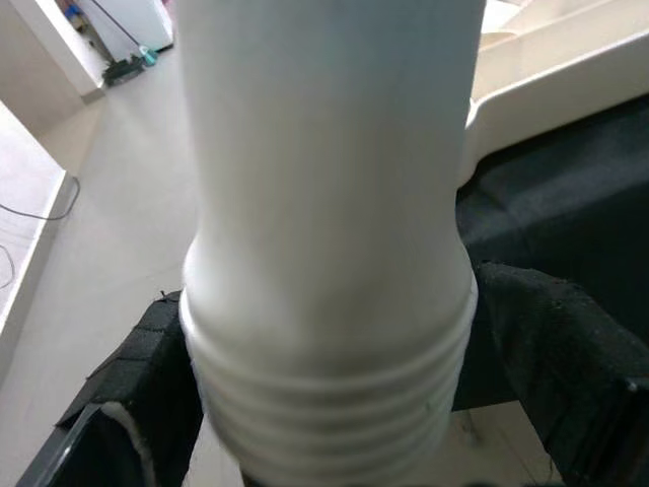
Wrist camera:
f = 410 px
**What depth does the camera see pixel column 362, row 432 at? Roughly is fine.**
Around 6 cm.

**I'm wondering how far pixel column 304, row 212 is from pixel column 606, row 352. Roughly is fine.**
About 5 cm apart.

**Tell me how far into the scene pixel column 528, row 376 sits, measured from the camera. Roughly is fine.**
It's 8 cm away.

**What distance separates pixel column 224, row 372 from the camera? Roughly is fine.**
I'd estimate 6 cm.

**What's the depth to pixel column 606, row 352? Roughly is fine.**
It's roughly 6 cm from the lens.

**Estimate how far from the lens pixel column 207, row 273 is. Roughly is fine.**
Approximately 6 cm.

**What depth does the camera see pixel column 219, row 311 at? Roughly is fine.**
It's roughly 6 cm from the lens.

